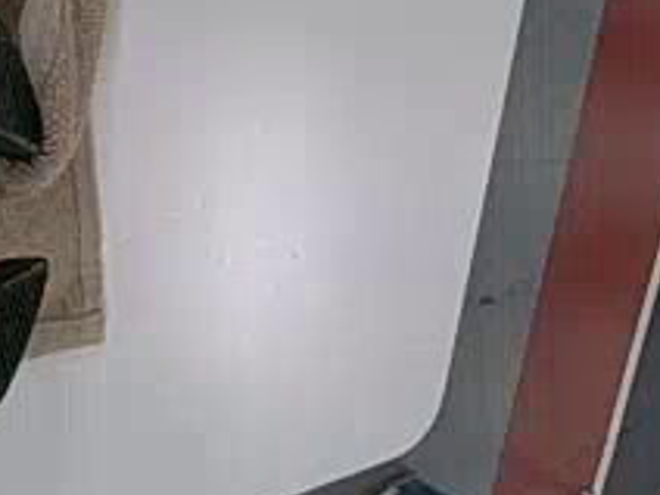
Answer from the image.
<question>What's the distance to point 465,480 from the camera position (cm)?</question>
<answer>Somewhere near 230.4 centimetres.</answer>
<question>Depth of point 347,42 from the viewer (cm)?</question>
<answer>Maybe 34.7 centimetres.</answer>
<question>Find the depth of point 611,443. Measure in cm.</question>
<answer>About 309.3 centimetres.</answer>
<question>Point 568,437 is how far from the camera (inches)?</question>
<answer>The depth is 108.7 inches.</answer>
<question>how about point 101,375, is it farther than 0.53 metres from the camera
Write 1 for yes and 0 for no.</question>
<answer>0</answer>
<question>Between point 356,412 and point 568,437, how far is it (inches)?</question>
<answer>That's roughly 101.0 inches.</answer>
